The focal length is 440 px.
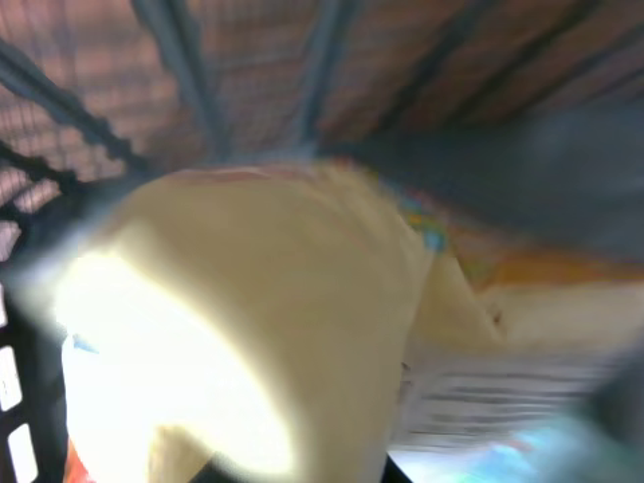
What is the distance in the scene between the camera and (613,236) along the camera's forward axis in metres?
0.243

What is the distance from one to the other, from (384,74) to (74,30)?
0.286ft

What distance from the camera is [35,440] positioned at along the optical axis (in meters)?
0.188

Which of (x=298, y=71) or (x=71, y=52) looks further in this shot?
(x=298, y=71)

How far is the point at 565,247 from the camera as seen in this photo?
0.796 ft

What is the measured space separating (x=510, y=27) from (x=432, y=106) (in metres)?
0.057

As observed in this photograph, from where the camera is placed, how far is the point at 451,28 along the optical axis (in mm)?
115

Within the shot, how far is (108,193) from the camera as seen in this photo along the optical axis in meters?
0.199

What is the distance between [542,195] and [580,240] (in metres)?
0.035

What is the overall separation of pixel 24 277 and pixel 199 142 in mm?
107

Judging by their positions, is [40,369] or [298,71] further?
[40,369]

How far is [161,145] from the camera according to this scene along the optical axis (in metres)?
0.160

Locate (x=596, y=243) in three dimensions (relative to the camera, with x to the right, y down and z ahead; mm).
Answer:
(148, 1, 244)

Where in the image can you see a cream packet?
(264, 309)

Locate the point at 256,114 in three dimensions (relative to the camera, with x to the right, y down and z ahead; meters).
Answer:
(-0.022, -0.043, 0.148)

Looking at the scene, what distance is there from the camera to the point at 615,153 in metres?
0.236

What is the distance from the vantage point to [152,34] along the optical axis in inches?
3.50

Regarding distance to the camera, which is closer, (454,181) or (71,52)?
(71,52)
